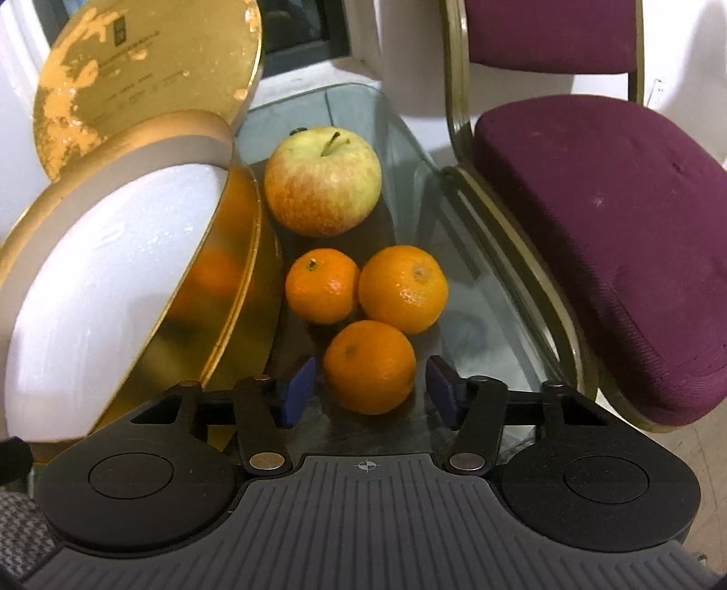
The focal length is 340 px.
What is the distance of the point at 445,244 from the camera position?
0.260 m

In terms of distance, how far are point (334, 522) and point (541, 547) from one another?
0.106 ft

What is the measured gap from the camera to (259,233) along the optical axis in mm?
184

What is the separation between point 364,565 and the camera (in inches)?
1.39

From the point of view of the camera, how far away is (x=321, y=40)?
1.435ft

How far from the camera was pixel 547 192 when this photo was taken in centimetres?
24.2

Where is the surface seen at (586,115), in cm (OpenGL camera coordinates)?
(25.4, 20.9, -30.4)

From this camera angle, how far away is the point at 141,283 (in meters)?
0.216

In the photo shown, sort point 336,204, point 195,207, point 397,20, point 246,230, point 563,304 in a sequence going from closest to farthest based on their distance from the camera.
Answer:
point 246,230 → point 336,204 → point 563,304 → point 195,207 → point 397,20

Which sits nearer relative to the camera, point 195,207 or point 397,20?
point 195,207

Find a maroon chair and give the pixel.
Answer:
[591, 227]

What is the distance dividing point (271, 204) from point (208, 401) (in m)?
0.147

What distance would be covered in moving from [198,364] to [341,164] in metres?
0.136

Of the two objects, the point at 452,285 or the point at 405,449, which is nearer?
the point at 405,449

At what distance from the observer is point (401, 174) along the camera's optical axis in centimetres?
31.6

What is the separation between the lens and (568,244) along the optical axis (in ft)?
0.717

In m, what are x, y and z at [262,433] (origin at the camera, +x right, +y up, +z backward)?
(-0.025, -0.032, -0.069)

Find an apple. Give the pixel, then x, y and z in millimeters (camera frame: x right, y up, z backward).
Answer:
[323,182], at (-29, 63, -189)

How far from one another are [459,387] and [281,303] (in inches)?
5.53
